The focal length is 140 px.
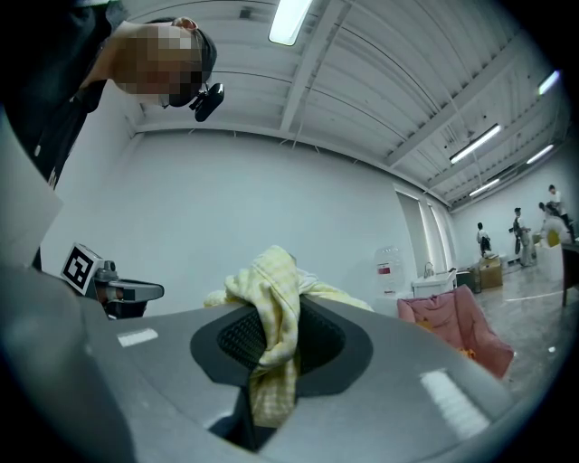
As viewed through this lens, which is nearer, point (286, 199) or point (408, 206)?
point (286, 199)

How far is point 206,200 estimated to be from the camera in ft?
3.62

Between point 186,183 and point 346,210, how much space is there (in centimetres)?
171.1

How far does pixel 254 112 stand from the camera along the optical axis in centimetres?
128.2

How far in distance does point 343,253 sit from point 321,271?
1.035 feet

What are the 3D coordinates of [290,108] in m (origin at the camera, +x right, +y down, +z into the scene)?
(0.014, -1.242, 1.117)

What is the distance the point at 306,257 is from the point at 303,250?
6.9 cm

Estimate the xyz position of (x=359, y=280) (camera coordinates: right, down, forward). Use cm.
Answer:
(72.1, 52.3, 126.8)

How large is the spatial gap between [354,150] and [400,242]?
1.49m

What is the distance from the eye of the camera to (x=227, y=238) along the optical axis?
105.7cm

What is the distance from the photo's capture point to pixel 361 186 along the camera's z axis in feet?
5.78

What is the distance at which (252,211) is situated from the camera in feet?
3.92

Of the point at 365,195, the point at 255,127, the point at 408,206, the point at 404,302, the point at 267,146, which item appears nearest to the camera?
the point at 404,302

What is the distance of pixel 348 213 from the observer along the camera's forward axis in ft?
4.96

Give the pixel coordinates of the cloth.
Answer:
(273, 348)

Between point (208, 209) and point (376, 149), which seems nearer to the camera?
point (208, 209)

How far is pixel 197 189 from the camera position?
3.639 ft

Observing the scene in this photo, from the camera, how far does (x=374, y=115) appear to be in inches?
49.50
